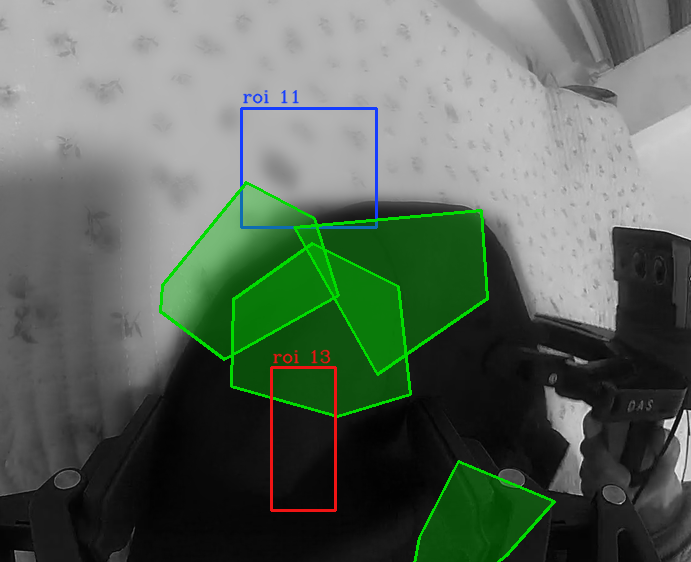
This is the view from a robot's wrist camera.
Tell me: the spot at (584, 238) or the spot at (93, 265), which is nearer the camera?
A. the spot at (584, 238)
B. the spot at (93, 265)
B
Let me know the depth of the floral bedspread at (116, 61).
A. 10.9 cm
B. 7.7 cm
A
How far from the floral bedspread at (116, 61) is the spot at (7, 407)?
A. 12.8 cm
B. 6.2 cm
A
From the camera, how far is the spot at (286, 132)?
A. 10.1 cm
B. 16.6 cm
B
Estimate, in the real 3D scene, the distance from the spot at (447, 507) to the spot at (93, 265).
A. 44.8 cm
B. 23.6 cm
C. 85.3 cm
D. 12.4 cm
D
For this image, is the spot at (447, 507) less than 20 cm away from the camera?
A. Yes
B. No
A
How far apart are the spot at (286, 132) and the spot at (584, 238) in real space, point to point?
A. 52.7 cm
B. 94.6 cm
A
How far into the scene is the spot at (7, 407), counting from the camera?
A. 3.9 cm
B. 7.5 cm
B
